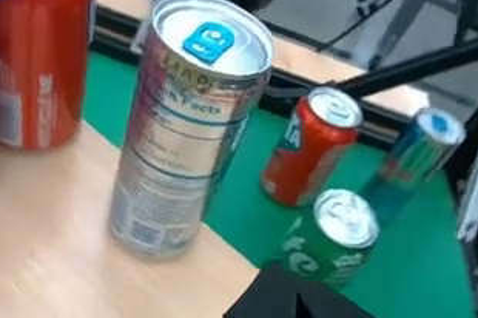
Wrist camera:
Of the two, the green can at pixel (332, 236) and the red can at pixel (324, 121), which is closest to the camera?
Should be the green can.
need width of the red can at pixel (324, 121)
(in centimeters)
That'd be about 5.8cm.
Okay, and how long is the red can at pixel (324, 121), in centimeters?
12.9cm.
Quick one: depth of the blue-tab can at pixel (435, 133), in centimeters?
Roughly 48.0cm.
